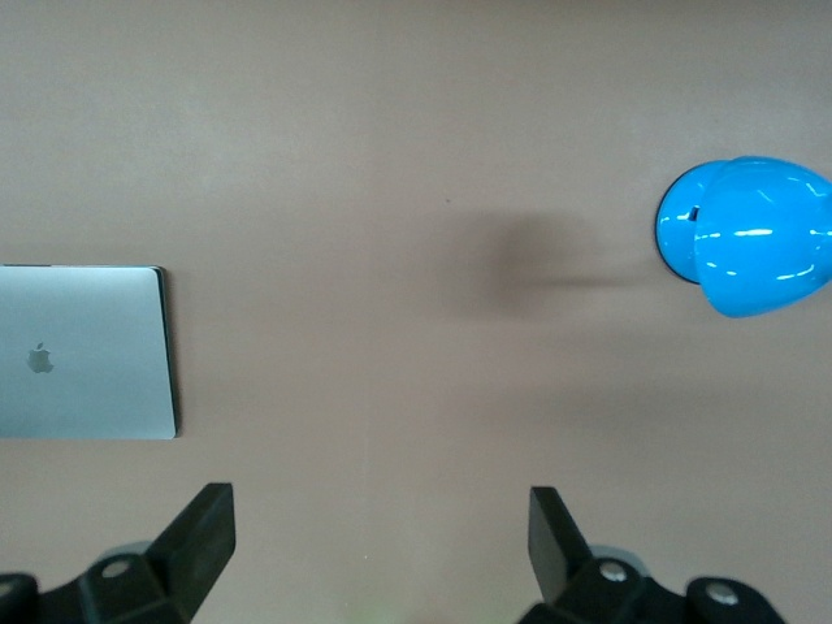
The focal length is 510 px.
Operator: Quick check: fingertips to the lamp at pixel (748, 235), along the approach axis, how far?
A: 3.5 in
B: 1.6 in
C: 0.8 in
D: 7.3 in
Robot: D
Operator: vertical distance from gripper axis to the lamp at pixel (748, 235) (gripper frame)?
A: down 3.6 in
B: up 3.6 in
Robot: B
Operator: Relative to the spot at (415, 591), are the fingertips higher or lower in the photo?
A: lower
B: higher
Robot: B
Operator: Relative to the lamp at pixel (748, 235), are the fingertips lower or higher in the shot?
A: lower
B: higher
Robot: A
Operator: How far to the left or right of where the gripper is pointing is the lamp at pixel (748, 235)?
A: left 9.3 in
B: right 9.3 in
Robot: B
